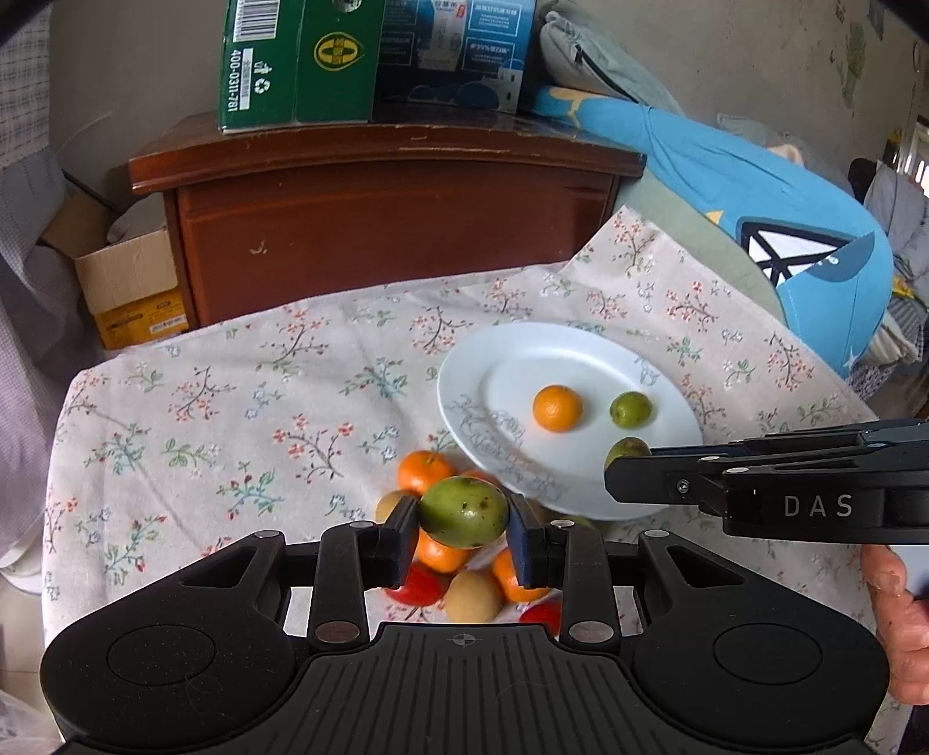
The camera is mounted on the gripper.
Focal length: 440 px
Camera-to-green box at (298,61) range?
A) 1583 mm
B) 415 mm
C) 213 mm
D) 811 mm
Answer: C
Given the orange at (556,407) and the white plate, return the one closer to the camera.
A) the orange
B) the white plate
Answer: A
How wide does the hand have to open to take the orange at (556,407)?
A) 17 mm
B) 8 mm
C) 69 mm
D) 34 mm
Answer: D
